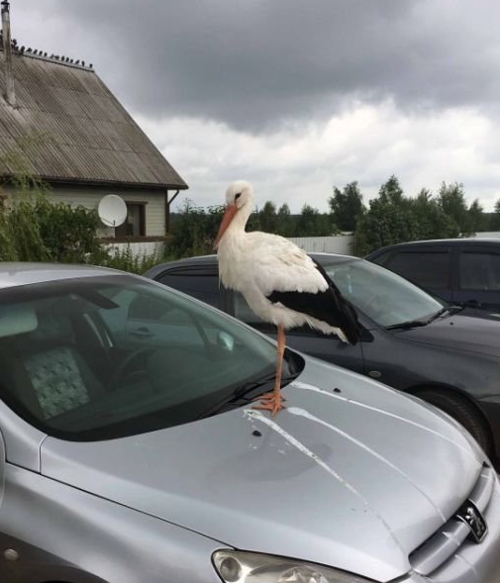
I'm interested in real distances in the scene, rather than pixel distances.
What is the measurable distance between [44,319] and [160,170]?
17.9m

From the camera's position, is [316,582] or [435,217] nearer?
[316,582]

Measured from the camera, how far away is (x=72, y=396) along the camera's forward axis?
230cm

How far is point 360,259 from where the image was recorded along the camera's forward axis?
17.0 ft

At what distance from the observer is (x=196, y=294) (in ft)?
15.6

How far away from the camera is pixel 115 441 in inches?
79.0

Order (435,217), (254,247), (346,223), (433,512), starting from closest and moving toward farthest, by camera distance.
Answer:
(433,512) → (254,247) → (435,217) → (346,223)

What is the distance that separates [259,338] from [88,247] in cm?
991

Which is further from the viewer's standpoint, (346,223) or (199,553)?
(346,223)

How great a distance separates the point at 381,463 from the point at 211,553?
28.0 inches

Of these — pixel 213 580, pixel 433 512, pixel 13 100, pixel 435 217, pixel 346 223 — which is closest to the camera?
pixel 213 580

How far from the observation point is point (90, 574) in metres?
1.66

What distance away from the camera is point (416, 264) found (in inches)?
265

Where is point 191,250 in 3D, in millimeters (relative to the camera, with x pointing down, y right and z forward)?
(-1047, -1504, 15926)

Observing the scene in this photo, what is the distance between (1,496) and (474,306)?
5.07 m

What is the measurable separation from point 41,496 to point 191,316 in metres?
1.55

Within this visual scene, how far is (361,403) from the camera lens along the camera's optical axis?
2616 mm

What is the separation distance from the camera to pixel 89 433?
6.72 ft

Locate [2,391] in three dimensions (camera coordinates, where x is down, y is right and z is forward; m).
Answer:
(0.34, -0.84, 2.10)

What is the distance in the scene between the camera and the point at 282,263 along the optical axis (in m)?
3.03

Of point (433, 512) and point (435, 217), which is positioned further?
point (435, 217)

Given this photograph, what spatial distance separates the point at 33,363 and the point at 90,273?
774mm

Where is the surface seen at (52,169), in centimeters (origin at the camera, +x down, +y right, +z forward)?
(-333, -538, 1696)
